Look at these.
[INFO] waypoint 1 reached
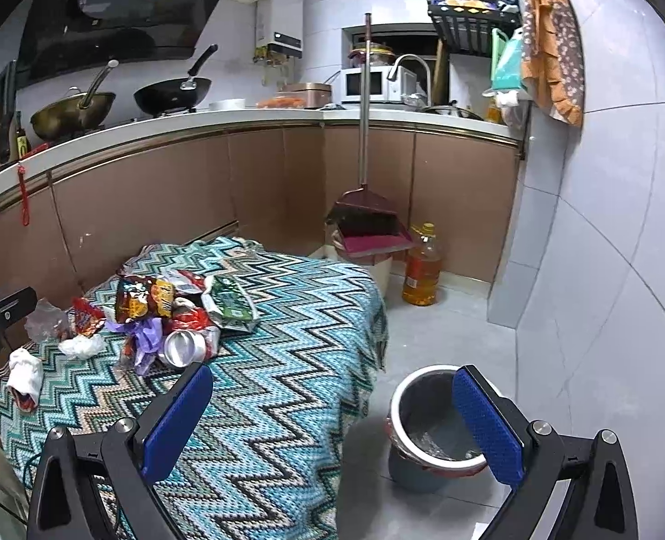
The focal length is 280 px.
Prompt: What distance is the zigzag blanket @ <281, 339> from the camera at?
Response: It's 357 mm away.

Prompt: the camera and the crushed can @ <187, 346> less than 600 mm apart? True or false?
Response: True

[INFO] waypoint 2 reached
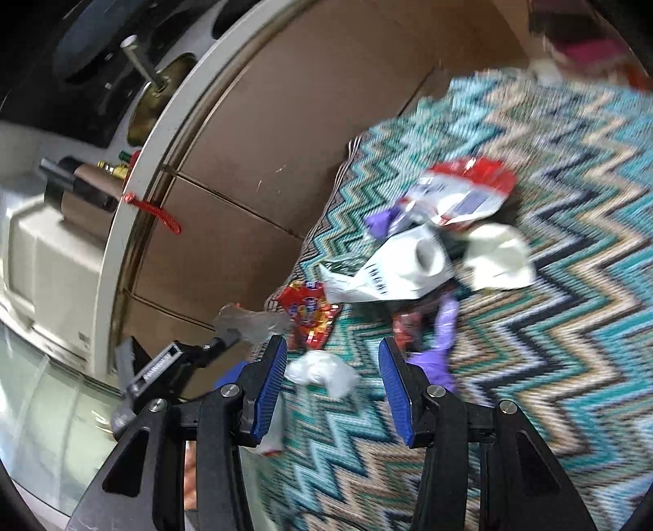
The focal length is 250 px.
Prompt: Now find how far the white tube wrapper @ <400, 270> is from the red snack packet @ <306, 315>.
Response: About 155 mm.

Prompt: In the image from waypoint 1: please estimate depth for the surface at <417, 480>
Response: Maybe 472 mm.

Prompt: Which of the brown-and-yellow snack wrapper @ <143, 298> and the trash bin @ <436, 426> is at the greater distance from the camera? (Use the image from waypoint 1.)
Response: The farther one is the trash bin.

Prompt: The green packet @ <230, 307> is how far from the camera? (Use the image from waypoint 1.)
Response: About 361 mm.

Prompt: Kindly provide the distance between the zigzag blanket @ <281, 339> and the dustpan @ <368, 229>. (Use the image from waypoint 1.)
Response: ~814 mm

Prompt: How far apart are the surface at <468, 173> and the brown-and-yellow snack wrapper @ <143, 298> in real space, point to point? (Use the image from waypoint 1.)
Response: Around 1178 mm.

